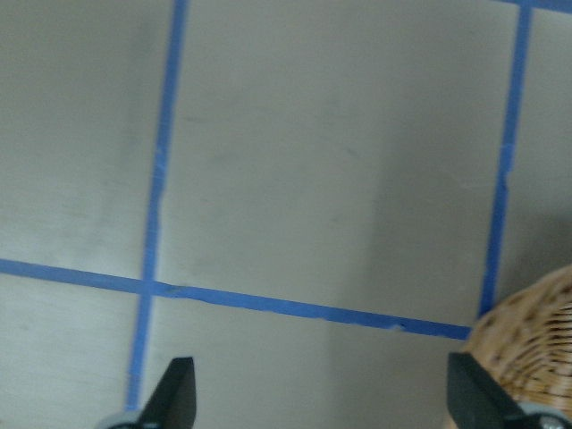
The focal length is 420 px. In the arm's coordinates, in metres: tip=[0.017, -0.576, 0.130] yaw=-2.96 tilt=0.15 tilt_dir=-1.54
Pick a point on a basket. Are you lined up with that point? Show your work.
Basket: pixel (521, 341)
Spot straight below the gripper: (301, 304)
Gap right in the picture ≈ 0.110 m
Gap up in the picture ≈ -0.008 m
Picture right, in the arm's axes = (cos(yaw), sin(yaw)) = (cos(-2.96), sin(-2.96)) = (-0.984, -0.181)
Picture up, in the arm's axes = (-sin(yaw), cos(yaw)) = (0.181, -0.984)
Move = gap right · picture right + gap up · picture up = 0.110 · (-0.984, -0.181) + (-0.008) · (0.181, -0.984) = (-0.110, -0.012) m
Target = tip + move = (0.017, -0.576) + (-0.110, -0.012) = (-0.093, -0.588) m
Distance to move = √((-0.110)² + (-0.012)²) = 0.111 m
Lined up (within 0.02 m)? 0.111 ≥ 0.02, so no
